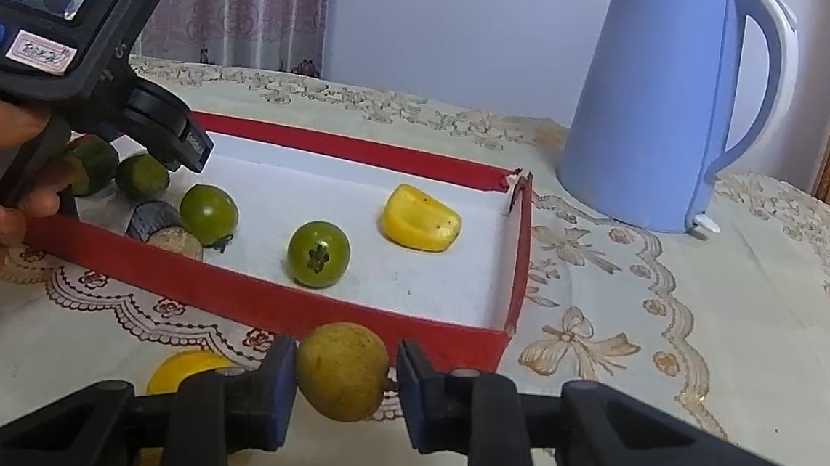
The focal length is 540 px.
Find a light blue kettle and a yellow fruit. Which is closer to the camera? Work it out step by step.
Light blue kettle: at (643, 157), depth ≈ 40.1 cm
Yellow fruit: at (340, 357), depth ≈ 13.1 cm
Depths: 13.1 < 40.1
Closer to the camera: yellow fruit
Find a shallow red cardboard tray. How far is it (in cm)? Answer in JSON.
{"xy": [280, 308], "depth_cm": 24.5}
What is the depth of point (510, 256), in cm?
31.6
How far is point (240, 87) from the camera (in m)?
0.62
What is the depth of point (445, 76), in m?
1.27
